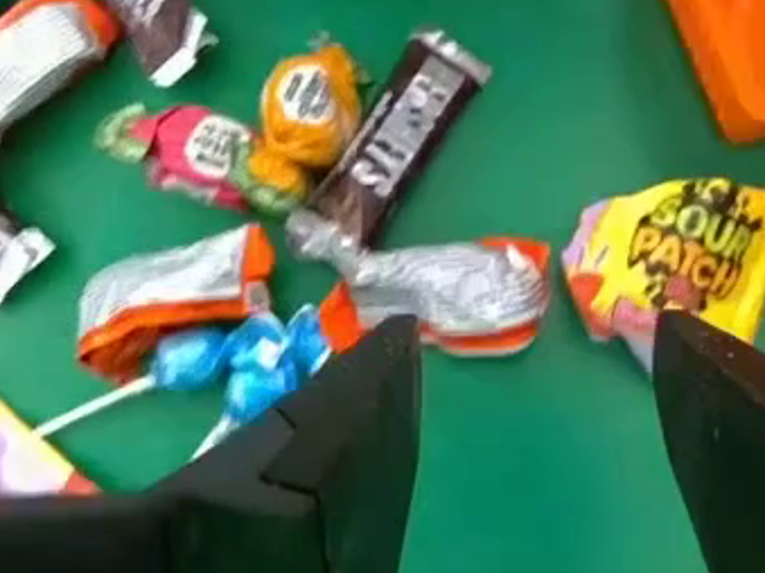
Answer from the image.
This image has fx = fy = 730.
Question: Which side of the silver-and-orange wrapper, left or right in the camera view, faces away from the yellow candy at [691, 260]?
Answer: left

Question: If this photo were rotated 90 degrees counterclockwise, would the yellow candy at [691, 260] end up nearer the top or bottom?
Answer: top

